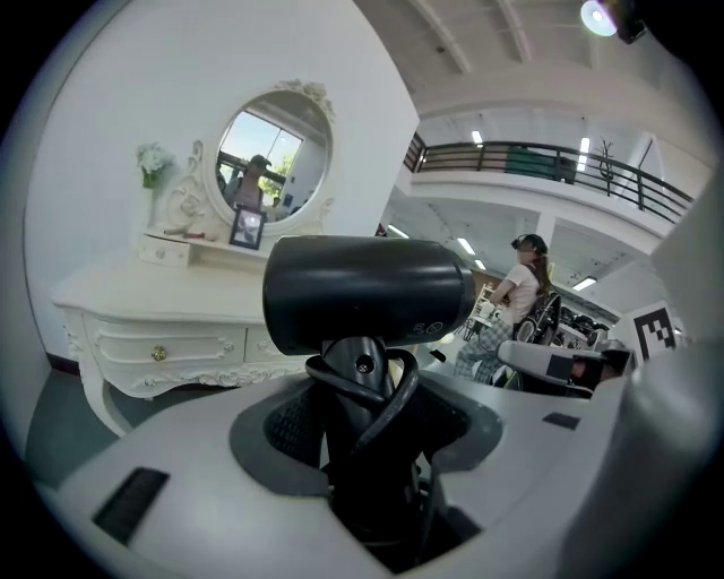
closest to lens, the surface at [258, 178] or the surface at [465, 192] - the surface at [258, 178]
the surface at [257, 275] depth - 59.3 cm
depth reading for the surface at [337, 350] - 8.9 cm
